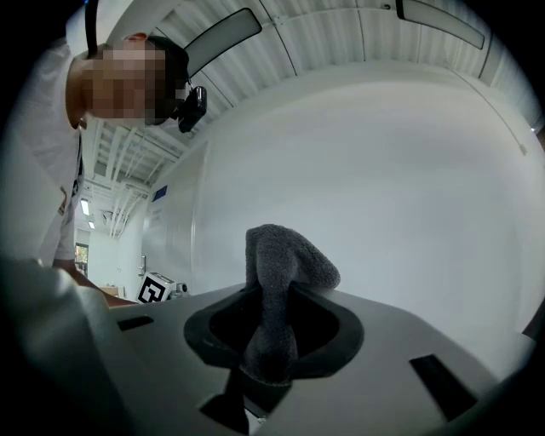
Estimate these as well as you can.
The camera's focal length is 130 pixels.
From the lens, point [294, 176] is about 570 mm away.
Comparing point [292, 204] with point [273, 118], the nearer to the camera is point [292, 204].
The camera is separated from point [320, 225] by 476 mm.
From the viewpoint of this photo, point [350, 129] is 502 mm away.
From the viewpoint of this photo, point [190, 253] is 739 mm away.
